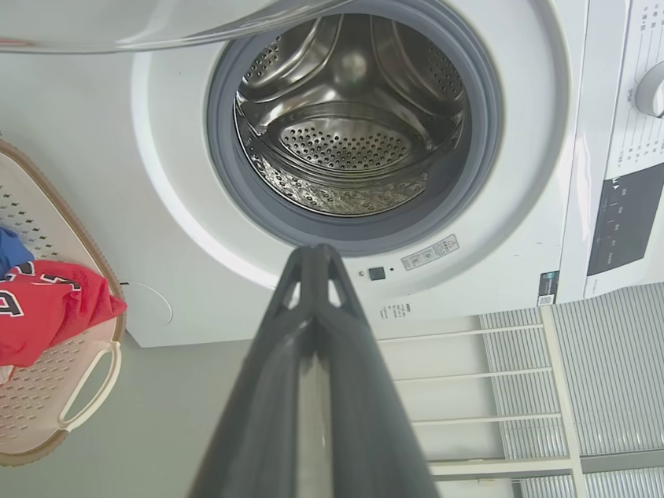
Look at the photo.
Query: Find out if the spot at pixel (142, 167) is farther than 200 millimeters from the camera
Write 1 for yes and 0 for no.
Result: 1
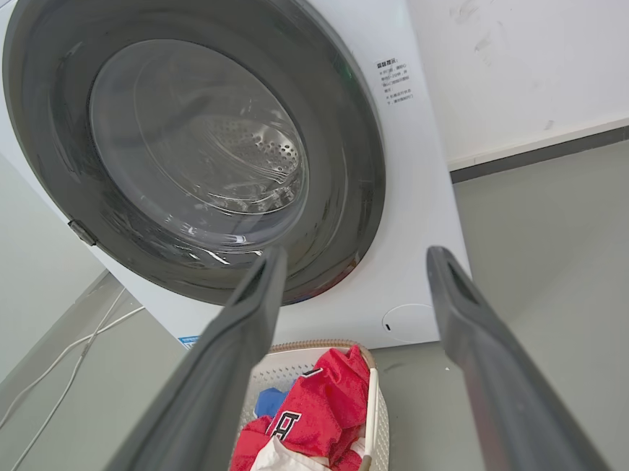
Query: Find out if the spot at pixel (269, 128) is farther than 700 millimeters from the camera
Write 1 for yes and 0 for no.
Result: 0
